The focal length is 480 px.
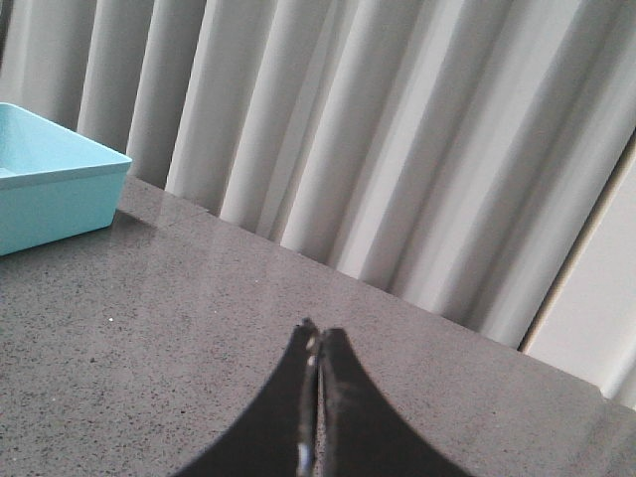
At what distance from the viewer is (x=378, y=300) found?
2.448 feet

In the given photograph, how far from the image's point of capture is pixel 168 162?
0.922m

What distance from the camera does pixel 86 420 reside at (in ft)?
1.263

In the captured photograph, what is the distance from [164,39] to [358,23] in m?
0.348

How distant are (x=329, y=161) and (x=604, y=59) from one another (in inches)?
15.73

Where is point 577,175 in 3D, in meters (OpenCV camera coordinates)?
(0.348, -0.072, 0.668)

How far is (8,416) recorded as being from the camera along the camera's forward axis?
366 mm

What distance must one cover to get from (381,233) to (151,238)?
345 mm

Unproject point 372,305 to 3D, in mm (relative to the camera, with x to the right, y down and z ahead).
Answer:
(74, 115, 722)

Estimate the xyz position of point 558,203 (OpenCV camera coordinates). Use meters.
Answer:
(0.333, -0.035, 0.689)

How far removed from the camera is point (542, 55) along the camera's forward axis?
0.643 metres

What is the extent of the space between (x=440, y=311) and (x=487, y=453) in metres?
0.295

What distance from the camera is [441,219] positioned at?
2.497ft

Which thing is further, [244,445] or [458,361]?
[458,361]

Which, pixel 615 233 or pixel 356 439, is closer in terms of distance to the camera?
pixel 356 439

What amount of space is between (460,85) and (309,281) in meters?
0.360

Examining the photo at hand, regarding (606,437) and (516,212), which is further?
(516,212)

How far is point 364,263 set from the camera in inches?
30.86

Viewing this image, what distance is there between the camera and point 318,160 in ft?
2.529

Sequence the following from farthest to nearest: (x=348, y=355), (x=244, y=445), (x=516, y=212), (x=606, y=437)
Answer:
(x=516, y=212) > (x=606, y=437) > (x=348, y=355) > (x=244, y=445)

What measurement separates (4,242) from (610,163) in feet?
2.441

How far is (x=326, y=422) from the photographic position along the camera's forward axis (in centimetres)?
8.0

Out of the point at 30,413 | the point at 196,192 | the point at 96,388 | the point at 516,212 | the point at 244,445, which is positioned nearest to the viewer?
the point at 244,445
